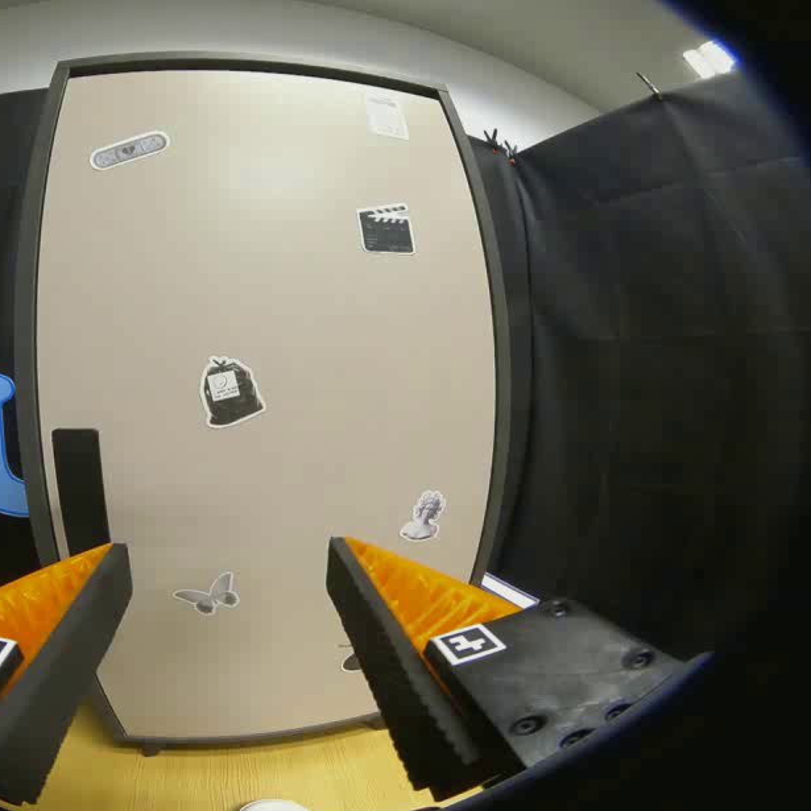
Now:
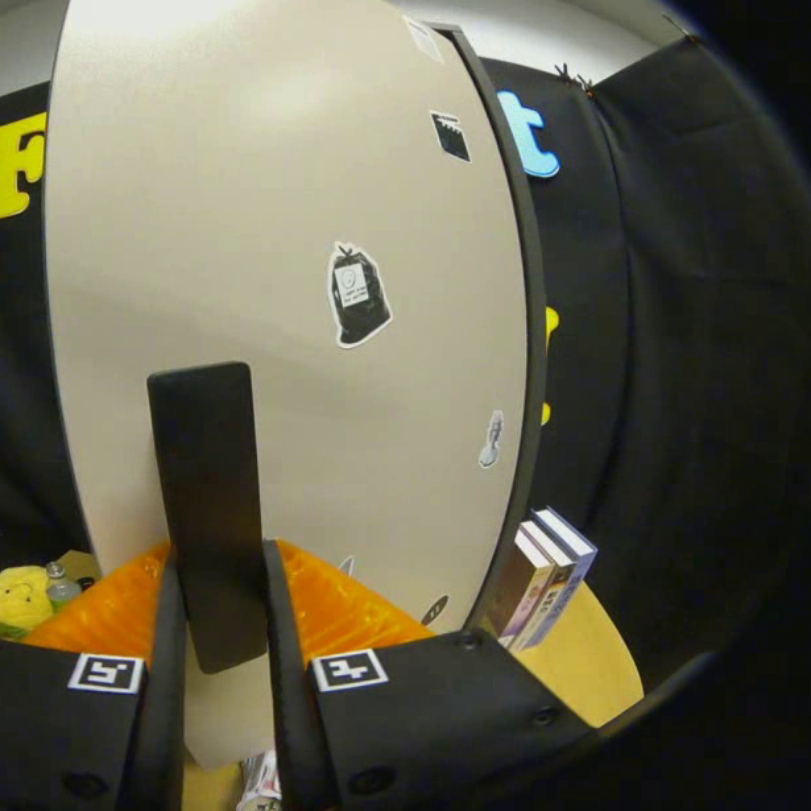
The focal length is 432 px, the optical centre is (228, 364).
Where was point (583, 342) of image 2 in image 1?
hidden
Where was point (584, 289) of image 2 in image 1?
hidden
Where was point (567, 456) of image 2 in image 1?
hidden
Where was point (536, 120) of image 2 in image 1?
hidden
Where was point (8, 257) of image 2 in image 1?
out of view
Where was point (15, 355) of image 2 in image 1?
out of view
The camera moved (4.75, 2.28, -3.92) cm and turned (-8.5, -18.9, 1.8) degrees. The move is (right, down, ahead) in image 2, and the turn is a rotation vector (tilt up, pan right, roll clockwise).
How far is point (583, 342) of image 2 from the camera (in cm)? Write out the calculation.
Same point in image 1: hidden, so can't triangulate
Estimated depth: about 69.1 cm
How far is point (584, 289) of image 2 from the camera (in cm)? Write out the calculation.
Same point in image 1: hidden, so can't triangulate
Estimated depth: about 67.3 cm
